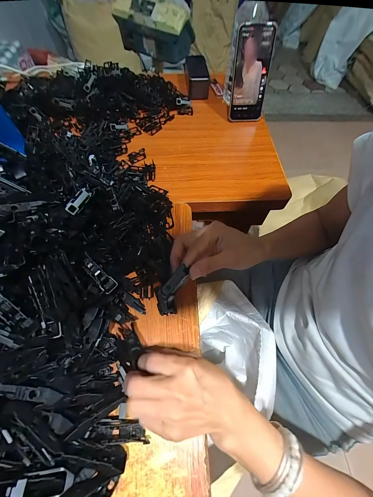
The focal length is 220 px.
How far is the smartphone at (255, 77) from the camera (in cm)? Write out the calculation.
Opposite edges: (258, 22), (245, 121)
Physical span parallel to the image plane: about 21.9 cm
Span in pixels = sqrt((258 - 245)^2 + (121 - 22)^2) = 100 px
Depth = focal length * physical span / span in pixels = 220 * 21.9 / 100 = 48.2 cm
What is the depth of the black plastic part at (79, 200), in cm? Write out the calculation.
Opposite edges: (88, 189), (68, 213)
Physical span parallel to the image plane: about 4.4 cm
Span in pixels = sqrt((88 - 68)^2 + (213 - 189)^2) = 31 px
Depth = focal length * physical span / span in pixels = 220 * 4.4 / 31 = 31.2 cm
